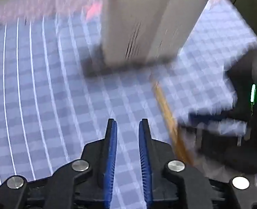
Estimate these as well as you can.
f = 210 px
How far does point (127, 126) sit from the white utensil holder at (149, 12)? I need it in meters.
~0.161 m
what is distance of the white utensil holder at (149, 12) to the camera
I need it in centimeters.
~23.9 cm
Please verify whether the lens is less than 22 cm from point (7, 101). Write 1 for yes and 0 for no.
0
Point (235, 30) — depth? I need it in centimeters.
~43.0 cm
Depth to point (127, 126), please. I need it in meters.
~0.302 m
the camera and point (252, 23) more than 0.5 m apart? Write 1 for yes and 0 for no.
1
